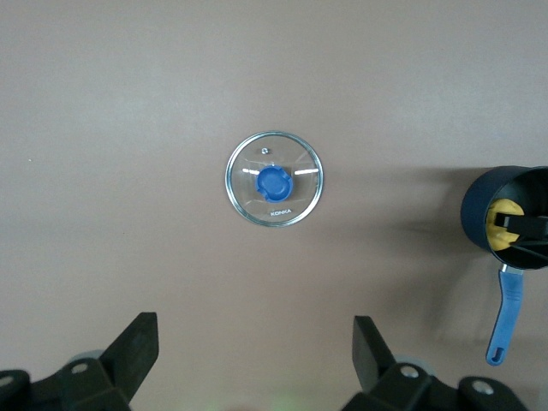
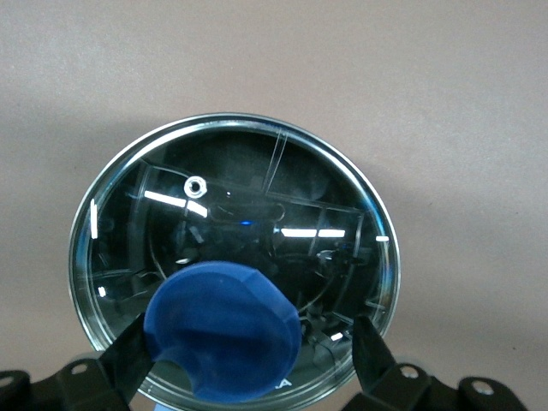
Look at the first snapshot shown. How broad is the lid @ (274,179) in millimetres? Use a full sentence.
The width of the lid @ (274,179) is 173 mm.

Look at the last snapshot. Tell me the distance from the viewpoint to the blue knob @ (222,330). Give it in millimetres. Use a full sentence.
Seen from the camera, the blue knob @ (222,330) lies at a depth of 129 mm.

